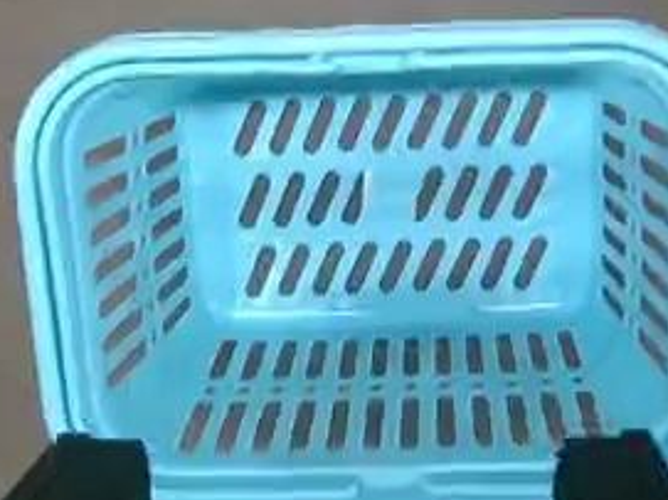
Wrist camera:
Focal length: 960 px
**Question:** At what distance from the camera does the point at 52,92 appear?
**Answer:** 428 millimetres

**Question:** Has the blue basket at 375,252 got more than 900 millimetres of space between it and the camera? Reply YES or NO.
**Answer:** NO

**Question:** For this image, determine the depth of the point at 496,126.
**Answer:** 587 millimetres

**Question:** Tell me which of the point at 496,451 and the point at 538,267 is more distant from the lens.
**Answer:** the point at 538,267

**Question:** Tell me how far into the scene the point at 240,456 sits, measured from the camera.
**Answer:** 500 millimetres

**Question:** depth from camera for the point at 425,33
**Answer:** 403 millimetres

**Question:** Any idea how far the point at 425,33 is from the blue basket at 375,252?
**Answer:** 236 millimetres

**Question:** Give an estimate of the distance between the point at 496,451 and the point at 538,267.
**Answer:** 160 millimetres

